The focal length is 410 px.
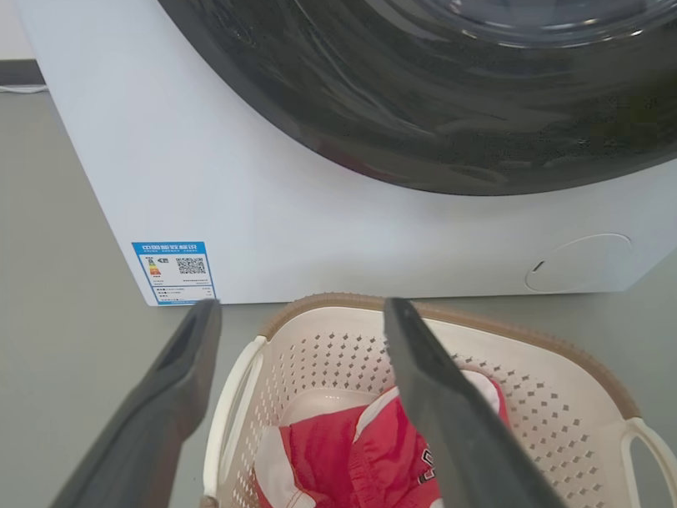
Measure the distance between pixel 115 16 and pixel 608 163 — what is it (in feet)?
1.100

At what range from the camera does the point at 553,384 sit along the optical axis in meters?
0.362

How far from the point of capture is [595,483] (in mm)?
327

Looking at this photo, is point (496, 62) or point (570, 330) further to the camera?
point (570, 330)

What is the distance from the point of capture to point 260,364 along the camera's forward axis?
1.013 feet

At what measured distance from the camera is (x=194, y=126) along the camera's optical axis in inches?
10.78

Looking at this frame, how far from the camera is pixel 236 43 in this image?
0.686 feet

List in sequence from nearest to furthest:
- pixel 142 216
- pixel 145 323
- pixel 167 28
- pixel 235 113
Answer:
pixel 167 28
pixel 235 113
pixel 142 216
pixel 145 323

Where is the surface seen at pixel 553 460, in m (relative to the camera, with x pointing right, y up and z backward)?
(0.186, -0.181, -0.365)

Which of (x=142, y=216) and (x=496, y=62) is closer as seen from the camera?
(x=496, y=62)

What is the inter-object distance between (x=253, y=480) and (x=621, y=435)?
281mm

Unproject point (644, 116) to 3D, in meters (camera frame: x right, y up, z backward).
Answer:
(0.202, 0.091, -0.278)

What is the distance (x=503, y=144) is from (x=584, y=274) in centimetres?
30.9

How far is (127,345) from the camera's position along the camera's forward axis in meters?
0.446

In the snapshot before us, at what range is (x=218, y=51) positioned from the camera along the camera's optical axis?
0.210 metres

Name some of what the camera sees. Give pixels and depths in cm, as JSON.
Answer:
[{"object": "round dark door", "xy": [485, 71], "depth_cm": 25.3}]

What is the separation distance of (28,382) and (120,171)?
28.8 cm

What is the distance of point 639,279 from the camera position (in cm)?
59.3
